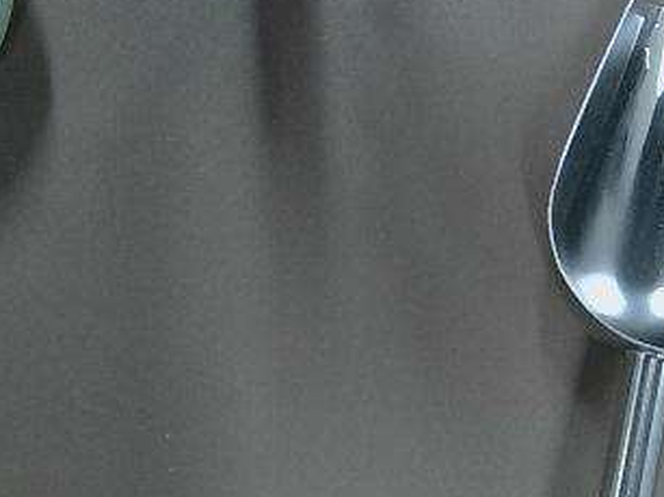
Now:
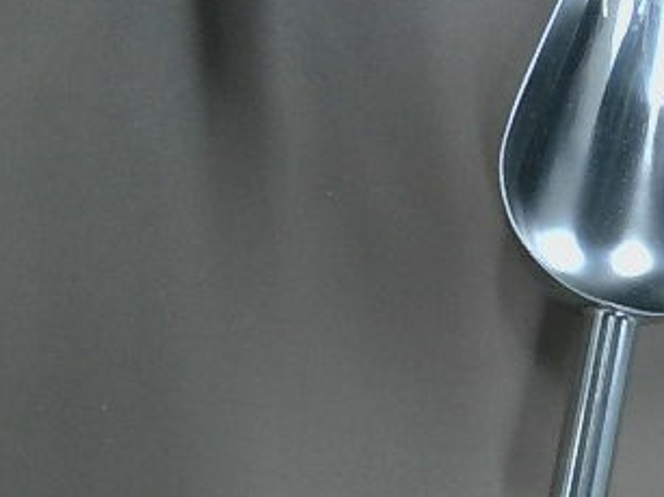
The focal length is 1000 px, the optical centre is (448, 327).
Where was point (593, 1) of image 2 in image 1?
[636, 55]
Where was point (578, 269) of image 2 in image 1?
[620, 311]
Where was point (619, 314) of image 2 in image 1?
[660, 357]
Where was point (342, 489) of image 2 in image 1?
out of view
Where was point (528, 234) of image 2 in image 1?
[574, 279]
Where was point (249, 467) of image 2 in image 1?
[304, 495]
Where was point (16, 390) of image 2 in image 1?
[85, 419]
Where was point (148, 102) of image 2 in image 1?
[211, 147]
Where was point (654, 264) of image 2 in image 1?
out of view
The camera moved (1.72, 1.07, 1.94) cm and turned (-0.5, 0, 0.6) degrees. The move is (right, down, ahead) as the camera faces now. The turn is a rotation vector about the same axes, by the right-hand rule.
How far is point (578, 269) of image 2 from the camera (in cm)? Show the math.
Same point in image 1: (620, 311)
Lens distortion: small
Without the rotation = (620, 311) rotated by (0.5, 0, -0.6) degrees = (620, 300)
Disparity in x = 620 - 578 = 42 px
Pixels from centre = 620 - 448 = 172 px
Depth = (focal length * move right - pixels from centre * move ahead) / disparity = (1000 * 1.72 - 172 * 1.94) / 42 = (1720 - 333.68) / 42 = 1386.32 / 42 = 33.0 cm
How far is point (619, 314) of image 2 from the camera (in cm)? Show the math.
Same point in image 1: (660, 357)
Lens distortion: small
Without the rotation = (660, 357) rotated by (0.5, 0, -0.6) degrees = (660, 346)
Disparity in x = 660 - 619 = 41 px
Pixels from centre = 660 - 448 = 212 px
Depth = (focal length * move right - pixels from centre * move ahead) / disparity = (1000 * 1.72 - 212 * 1.94) / 41 = (1720 - 411.28) / 41 = 1308.72 / 41 = 31.9 cm
